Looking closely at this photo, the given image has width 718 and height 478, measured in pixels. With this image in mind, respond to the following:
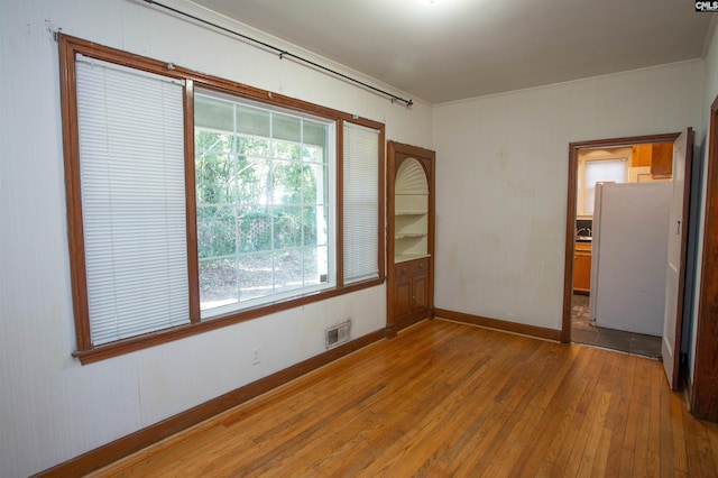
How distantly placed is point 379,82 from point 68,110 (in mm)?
2864

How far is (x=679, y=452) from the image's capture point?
2.32 meters

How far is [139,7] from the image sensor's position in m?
2.23

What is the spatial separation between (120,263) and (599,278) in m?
5.01

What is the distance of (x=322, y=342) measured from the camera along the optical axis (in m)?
3.54

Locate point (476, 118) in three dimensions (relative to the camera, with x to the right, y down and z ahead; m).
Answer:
(1.43, -1.47, 4.68)

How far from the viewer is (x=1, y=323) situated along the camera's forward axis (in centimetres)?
184

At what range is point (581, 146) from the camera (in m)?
4.03

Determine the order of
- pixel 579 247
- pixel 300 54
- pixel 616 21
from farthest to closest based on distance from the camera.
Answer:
pixel 579 247, pixel 300 54, pixel 616 21

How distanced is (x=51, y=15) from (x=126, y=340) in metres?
1.76

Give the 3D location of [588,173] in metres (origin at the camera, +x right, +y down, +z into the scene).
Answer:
(4.15, -1.19, 6.95)

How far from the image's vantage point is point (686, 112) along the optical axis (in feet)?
11.5

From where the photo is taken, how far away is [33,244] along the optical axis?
1925 millimetres

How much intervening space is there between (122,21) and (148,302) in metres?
1.63

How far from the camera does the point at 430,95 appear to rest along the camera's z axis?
4582mm

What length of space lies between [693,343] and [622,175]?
471cm

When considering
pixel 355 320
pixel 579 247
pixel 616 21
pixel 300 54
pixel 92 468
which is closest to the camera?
pixel 92 468

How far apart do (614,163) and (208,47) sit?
688cm

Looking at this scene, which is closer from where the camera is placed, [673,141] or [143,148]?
[143,148]

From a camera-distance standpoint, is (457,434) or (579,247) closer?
(457,434)

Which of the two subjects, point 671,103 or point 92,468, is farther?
point 671,103

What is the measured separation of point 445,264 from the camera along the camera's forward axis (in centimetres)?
505

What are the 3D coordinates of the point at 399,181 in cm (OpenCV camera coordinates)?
(52, -73, 487)
